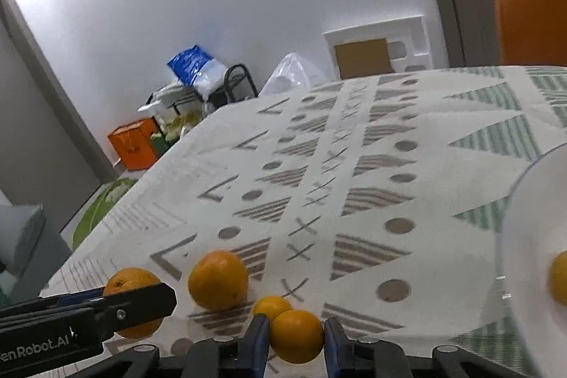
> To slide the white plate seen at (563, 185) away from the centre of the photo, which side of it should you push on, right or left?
left
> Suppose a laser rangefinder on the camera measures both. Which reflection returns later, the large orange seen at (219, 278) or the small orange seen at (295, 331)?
the large orange
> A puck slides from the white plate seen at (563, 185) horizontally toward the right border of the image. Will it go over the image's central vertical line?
no
